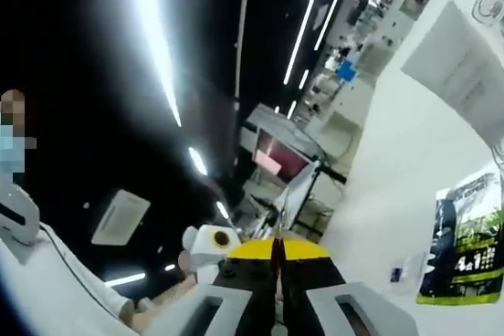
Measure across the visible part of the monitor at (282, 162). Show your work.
Actual size ≈ 20.9 cm
Edge pixels: (257, 144), (298, 173)
Apparent size = sqrt((298 - 257)^2 + (173 - 144)^2) = 50 px
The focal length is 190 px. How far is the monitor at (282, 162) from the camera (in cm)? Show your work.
Depth = focal length * actual size / apparent size = 190 * 20.9 / 50 = 79.4 cm
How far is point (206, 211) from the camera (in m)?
4.312
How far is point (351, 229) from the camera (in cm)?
42.6
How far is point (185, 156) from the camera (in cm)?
331.8
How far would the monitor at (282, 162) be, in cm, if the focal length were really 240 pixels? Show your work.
Depth = focal length * actual size / apparent size = 240 * 20.9 / 50 = 100.3 cm
